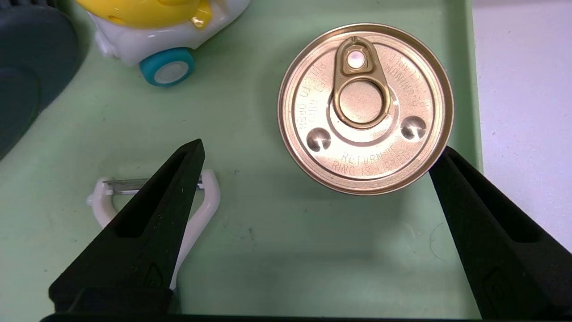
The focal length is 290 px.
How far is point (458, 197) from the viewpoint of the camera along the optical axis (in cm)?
9.9

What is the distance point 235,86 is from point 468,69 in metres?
0.12

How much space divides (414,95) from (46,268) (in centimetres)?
20.4

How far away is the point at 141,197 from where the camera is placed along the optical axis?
89 mm

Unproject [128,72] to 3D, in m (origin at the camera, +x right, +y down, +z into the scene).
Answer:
(-0.088, -0.051, 0.159)

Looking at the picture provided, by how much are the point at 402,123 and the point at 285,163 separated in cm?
6.4

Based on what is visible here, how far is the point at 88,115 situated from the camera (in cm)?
16.0

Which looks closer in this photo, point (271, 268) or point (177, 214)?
point (177, 214)

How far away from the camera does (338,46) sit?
0.374 feet

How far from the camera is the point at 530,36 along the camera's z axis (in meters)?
0.15

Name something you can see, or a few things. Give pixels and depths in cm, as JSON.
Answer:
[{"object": "gold-lidded tin can", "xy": [366, 108], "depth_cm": 11.2}]

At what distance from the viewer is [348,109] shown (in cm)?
11.2

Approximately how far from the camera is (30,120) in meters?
0.16

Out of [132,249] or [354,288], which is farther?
[354,288]

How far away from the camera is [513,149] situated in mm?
149

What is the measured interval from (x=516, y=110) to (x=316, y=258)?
0.13 meters

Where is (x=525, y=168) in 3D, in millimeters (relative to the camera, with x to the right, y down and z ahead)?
(122, 2, 148)
